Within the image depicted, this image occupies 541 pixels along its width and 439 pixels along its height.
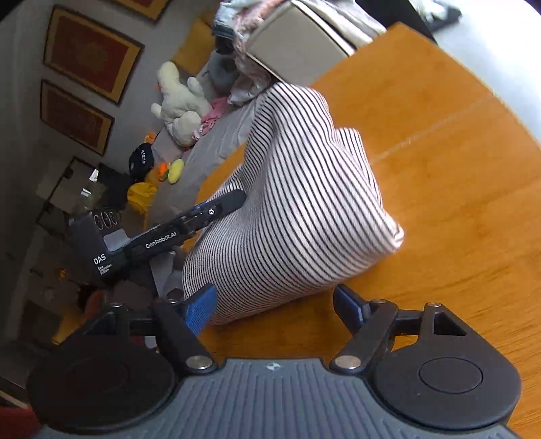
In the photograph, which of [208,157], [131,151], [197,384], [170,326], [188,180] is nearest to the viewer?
[197,384]

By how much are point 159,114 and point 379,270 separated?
185.7 centimetres

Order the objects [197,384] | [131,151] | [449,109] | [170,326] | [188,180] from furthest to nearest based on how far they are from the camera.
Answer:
[131,151]
[188,180]
[449,109]
[170,326]
[197,384]

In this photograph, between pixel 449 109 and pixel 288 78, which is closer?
pixel 449 109

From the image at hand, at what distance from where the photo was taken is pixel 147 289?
247 millimetres

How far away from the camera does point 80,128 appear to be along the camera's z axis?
2.010m

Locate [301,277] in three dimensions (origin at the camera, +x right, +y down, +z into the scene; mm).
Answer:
(17, 29, 148)

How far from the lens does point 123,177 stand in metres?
2.545

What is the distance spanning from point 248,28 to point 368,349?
0.889m

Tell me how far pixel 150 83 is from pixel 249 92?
1260 mm

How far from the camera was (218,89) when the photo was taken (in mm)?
1303

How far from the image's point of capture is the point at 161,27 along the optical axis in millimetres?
1179

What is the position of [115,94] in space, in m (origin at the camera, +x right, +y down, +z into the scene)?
(-1.385, -1.186, 1.671)

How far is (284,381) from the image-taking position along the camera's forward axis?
47 mm

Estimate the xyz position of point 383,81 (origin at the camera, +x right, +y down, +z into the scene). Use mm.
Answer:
(133, -176, 244)

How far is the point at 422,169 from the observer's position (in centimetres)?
16.6

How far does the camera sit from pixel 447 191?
14.2 cm

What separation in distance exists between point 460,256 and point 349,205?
0.255 feet

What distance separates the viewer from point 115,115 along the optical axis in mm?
1879

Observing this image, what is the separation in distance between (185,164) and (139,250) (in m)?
1.400

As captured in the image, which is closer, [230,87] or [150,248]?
[150,248]

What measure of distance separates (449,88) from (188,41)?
1.666 metres

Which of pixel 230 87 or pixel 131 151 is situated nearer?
pixel 230 87
